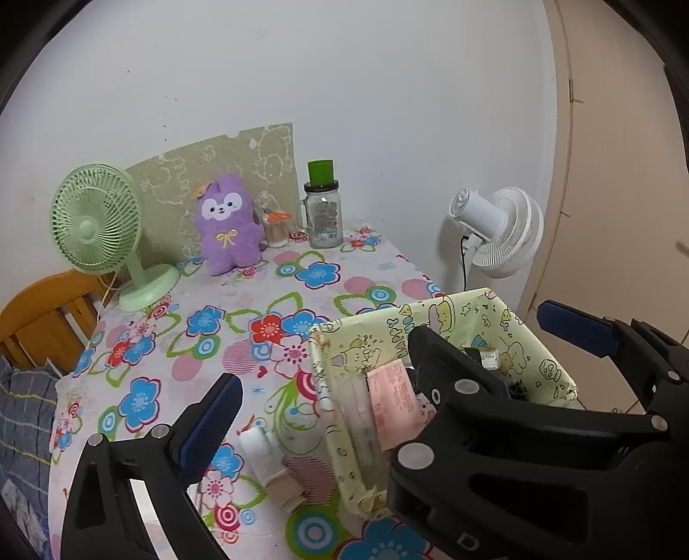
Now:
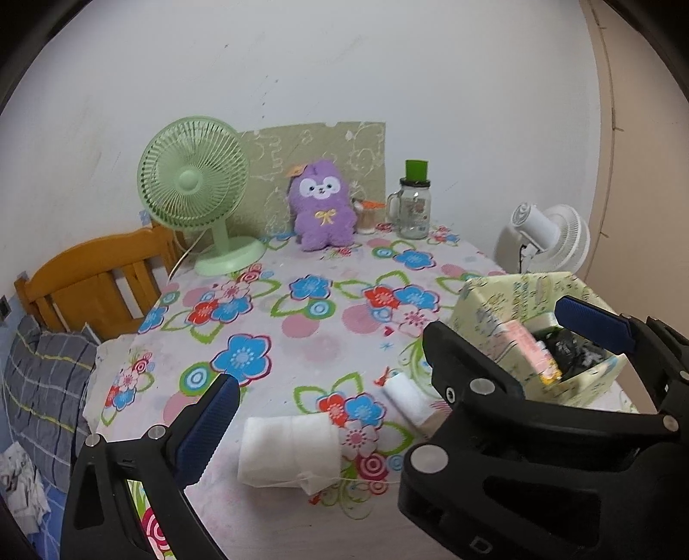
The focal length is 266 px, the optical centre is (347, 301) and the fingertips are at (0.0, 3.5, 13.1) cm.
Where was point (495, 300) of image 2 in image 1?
[363, 342]
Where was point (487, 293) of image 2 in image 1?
[348, 336]
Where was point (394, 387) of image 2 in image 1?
[245, 442]
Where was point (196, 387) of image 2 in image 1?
[108, 430]
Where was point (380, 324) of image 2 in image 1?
[256, 363]
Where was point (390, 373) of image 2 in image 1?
[254, 422]
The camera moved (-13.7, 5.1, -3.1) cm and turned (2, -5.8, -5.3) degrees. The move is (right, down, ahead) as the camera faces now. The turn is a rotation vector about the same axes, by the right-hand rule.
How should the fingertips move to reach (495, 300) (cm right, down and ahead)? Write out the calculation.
Same point in image 1: (363, 342)
Lens distortion: too large to triangulate
Depth: about 27.3 cm
Right of the camera: about 17.1 cm
Down from the camera: about -0.1 cm
Offset = (right, down, depth) - fingertips = (17.1, -0.1, 27.3) - (0.0, 3.5, 13.1) = (17.1, -3.6, 14.2) cm
Is that point where the fingertips would close? no
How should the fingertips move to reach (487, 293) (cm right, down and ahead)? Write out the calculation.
Same point in image 1: (348, 336)
Lens distortion: too large to triangulate
Depth: about 26.7 cm
Right of the camera: about 15.6 cm
Down from the camera: about -0.9 cm
Offset = (right, down, depth) - fingertips = (15.6, -0.9, 26.7) - (0.0, 3.5, 13.1) = (15.6, -4.4, 13.6) cm
Is that point where the fingertips would close? no
